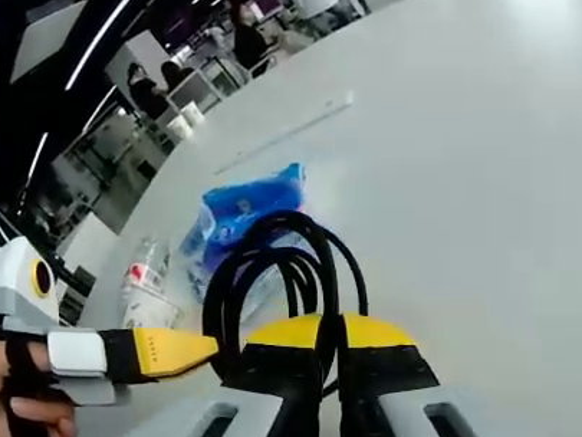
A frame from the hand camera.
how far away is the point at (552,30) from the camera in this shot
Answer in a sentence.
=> The distance from the camera to the point at (552,30) is 23.4 centimeters.
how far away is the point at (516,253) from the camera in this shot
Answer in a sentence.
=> Measured from the camera, the point at (516,253) is 15.5 centimeters away.
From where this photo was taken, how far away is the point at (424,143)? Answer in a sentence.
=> The distance between the lens and the point at (424,143) is 27.5 centimeters.
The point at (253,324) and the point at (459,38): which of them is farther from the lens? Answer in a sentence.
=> Of the point at (253,324) and the point at (459,38), the one sitting further away is the point at (459,38).
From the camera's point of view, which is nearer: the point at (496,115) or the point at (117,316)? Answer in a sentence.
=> Of the point at (496,115) and the point at (117,316), nearest the camera position is the point at (496,115).
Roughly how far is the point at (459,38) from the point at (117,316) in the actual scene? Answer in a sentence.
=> The direct distance between the point at (459,38) and the point at (117,316) works out to 75.7 centimeters.
